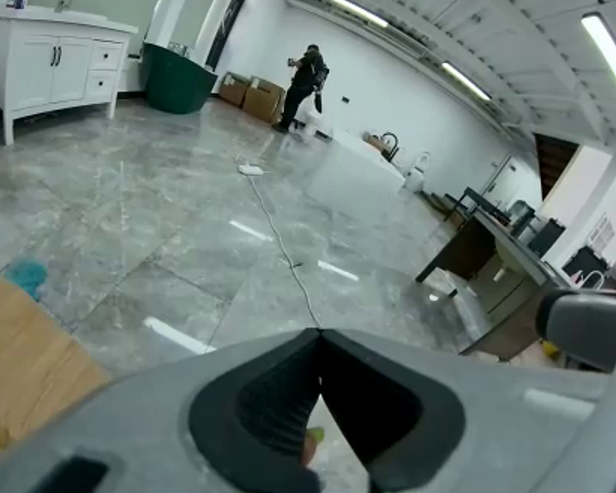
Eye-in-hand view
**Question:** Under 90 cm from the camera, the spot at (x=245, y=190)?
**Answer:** No

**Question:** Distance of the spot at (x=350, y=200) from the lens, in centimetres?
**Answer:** ~200.2 cm

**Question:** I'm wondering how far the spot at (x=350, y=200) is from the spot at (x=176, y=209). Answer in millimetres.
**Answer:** ~1426 mm

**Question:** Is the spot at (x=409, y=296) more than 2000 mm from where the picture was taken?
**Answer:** No

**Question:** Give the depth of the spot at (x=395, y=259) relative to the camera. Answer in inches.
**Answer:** ~74.5 in

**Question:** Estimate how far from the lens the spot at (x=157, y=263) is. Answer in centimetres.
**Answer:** ~86.1 cm

